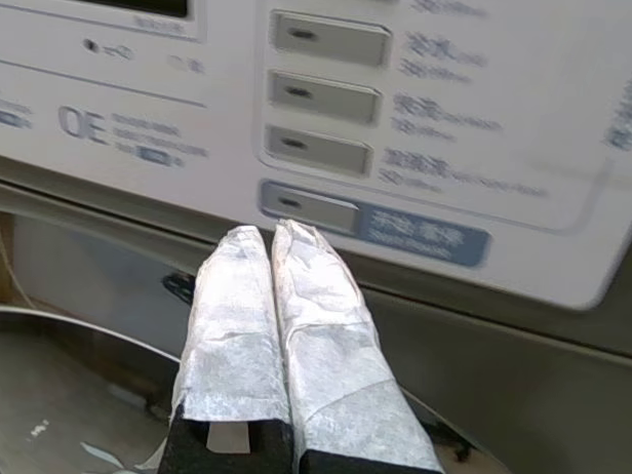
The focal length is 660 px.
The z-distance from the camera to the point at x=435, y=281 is 21.5 centimeters.
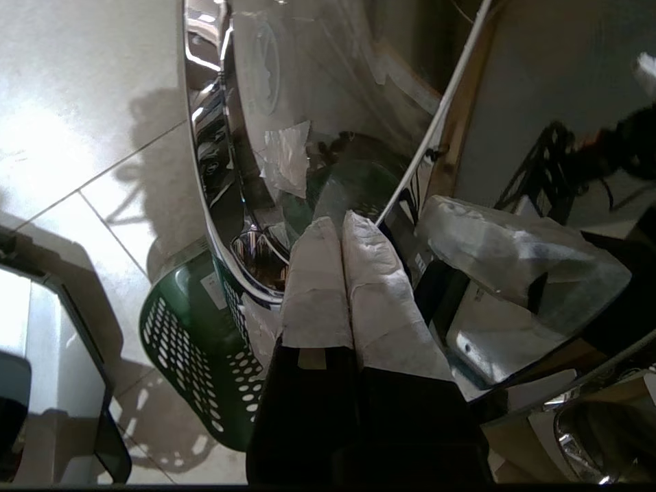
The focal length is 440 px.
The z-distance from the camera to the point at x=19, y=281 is 49.5 centimeters.
